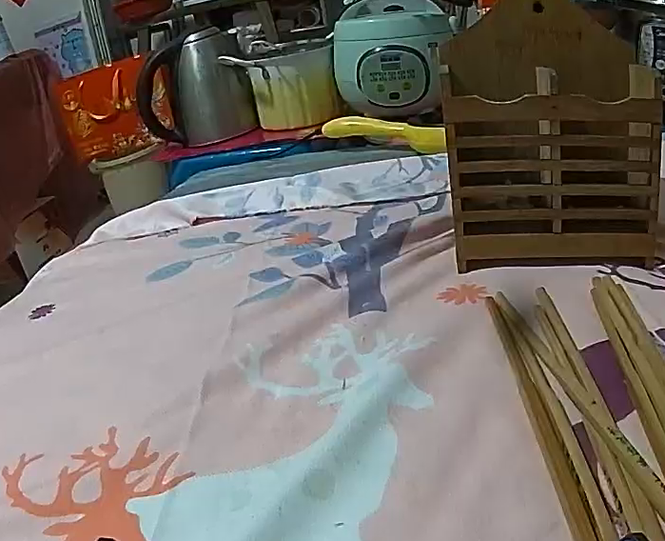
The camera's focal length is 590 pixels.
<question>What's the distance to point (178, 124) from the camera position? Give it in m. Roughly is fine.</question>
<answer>1.07 m</answer>
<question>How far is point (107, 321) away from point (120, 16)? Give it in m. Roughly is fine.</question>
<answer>1.96 m</answer>
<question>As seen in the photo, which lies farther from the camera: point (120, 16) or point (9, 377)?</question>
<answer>point (120, 16)</answer>
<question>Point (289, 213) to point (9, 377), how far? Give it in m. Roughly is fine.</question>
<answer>0.31 m</answer>
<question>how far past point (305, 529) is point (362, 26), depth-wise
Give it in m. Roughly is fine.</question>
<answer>0.72 m</answer>
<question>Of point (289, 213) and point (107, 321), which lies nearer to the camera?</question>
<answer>point (107, 321)</answer>
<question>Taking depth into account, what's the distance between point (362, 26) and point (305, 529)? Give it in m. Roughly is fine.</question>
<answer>0.88 m</answer>
